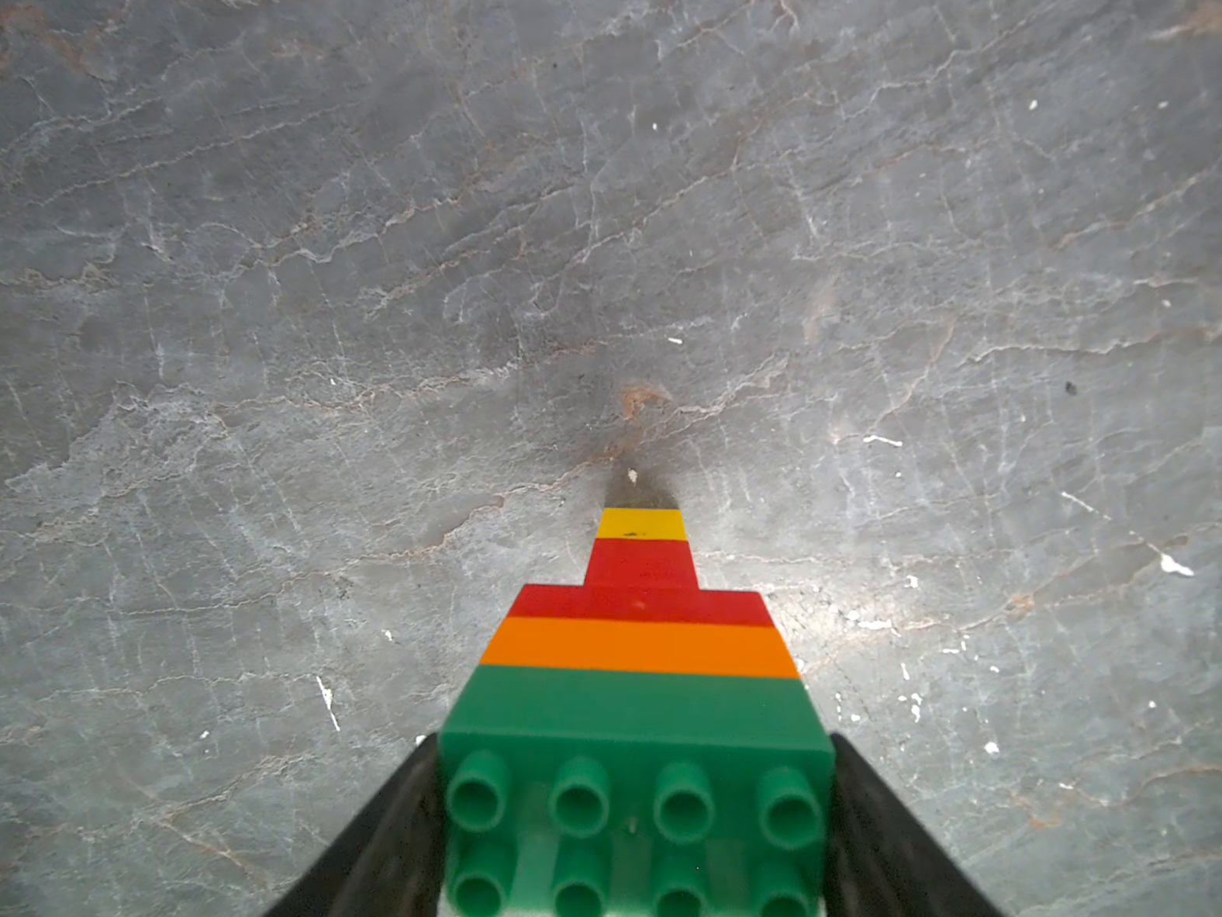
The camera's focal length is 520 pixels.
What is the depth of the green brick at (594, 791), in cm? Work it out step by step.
Actual span ~ 6.0 cm
Edges: (447, 791), (830, 791)
Span in pixels = 830 - 447 = 383 px
Depth = focal length * actual span / span in pixels = 520 * 6.0 / 383 = 8.1 cm
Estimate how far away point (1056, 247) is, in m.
0.195
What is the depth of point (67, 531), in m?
0.216
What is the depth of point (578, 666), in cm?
10.0
